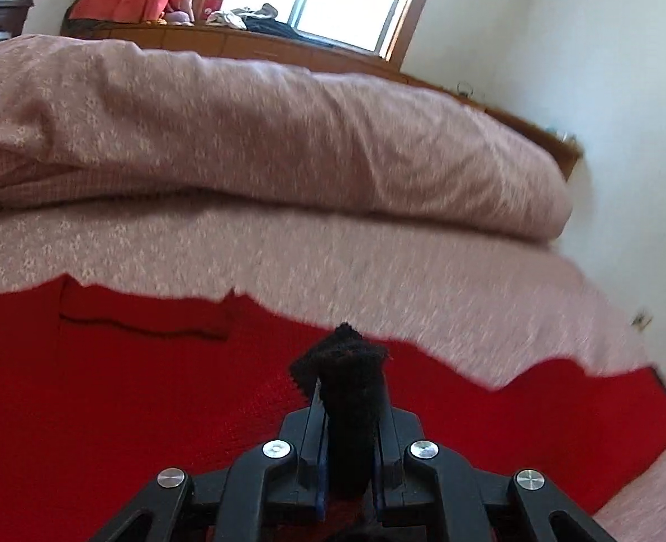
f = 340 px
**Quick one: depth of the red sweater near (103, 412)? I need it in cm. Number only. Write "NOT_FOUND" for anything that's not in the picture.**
15.5

